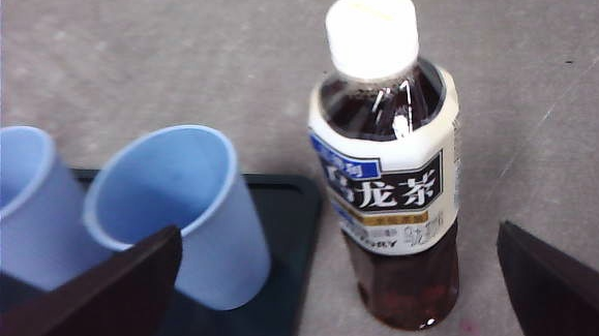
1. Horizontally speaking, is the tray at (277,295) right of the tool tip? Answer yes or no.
No
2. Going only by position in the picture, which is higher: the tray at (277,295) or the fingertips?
The fingertips
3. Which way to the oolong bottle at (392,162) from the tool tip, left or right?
Right
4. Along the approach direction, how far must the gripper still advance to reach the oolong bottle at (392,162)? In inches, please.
Around 1.8in
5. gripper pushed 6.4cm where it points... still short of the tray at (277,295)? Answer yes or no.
Yes
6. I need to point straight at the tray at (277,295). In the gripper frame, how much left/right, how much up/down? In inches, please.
Left 1.6in, down 5.5in
